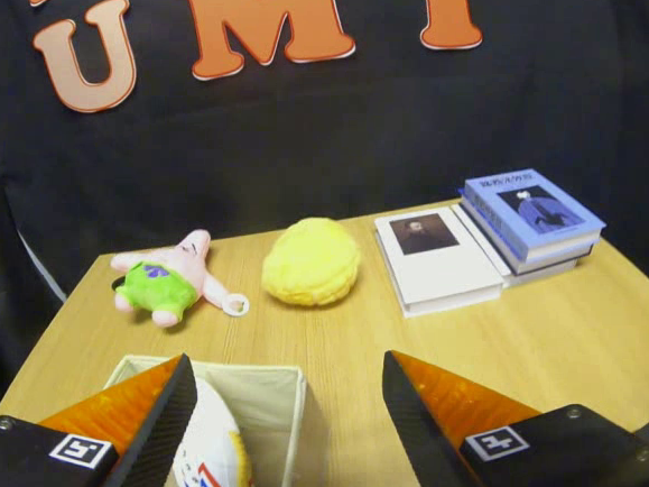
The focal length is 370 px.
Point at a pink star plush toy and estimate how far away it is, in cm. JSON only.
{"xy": [170, 276], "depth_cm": 56.5}
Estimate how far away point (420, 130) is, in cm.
77.2
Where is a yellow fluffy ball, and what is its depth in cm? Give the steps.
Position in the image: (311, 260)
Opposite edges: (263, 262), (359, 262)
Apparent span = 359 − 263 = 96 px
True span ≈ 14.4 cm
Depth = focal length × true span / apparent span = 370 × 14.4 / 96 = 55.5 cm
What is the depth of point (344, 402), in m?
0.381
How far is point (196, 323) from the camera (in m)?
0.581
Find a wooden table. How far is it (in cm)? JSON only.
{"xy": [568, 340], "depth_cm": 35.2}
